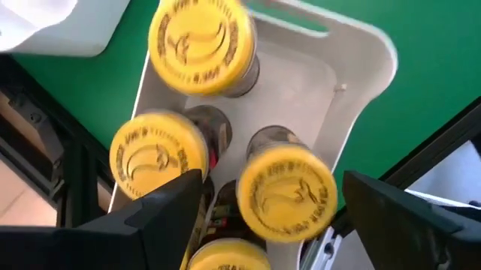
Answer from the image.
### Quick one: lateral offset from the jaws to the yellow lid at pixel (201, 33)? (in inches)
1.1 inches left.

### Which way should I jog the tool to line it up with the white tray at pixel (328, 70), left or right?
Looks like right.

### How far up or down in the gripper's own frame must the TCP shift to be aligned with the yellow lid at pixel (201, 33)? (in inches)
It's 2.4 inches up in the gripper's frame.

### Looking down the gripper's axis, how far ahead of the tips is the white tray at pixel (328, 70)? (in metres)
0.119 metres forward.

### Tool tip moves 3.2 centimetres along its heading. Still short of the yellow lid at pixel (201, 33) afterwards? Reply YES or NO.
NO

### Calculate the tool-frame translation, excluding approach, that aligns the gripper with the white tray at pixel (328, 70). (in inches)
It's 2.5 inches right and 1.5 inches up.

